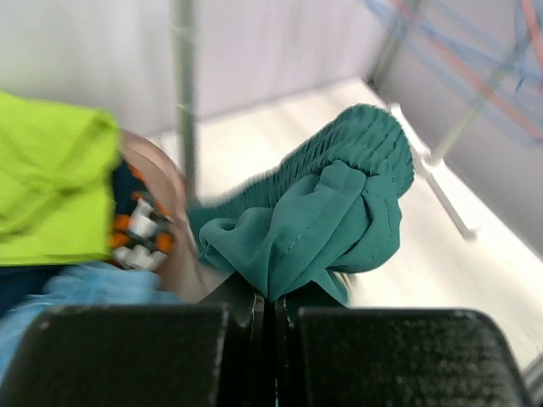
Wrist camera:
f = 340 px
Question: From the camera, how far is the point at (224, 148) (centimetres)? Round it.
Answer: 69 cm

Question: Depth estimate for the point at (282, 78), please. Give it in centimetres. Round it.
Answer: 74 cm

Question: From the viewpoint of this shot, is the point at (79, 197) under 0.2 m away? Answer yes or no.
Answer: No

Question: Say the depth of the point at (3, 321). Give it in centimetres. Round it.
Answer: 36 cm

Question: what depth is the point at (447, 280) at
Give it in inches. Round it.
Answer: 23 in

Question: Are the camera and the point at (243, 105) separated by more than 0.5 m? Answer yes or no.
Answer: Yes

